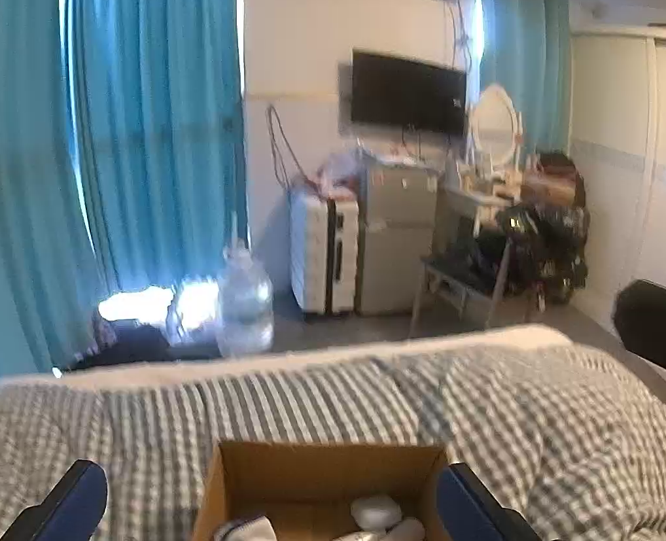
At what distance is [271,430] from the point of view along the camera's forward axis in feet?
1.513

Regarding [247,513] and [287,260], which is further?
[287,260]

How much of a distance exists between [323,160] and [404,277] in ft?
2.556

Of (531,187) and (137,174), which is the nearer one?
(137,174)

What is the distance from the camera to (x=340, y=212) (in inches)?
74.67

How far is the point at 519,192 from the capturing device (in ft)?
7.655

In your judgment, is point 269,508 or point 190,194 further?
point 190,194

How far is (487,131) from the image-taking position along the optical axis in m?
2.315

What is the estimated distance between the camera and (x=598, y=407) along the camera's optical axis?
0.429m

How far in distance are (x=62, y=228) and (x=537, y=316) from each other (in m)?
2.719

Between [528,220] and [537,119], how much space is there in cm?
148.3

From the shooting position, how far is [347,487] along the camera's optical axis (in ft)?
1.198

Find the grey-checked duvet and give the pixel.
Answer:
(581, 426)

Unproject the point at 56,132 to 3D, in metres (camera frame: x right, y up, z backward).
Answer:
(-1.302, 0.764, -1.574)

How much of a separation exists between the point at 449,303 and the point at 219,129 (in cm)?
167.4

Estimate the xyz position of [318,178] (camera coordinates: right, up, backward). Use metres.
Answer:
(-0.068, 0.498, -2.133)

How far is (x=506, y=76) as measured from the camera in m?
2.234

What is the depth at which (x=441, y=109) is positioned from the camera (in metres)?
2.231
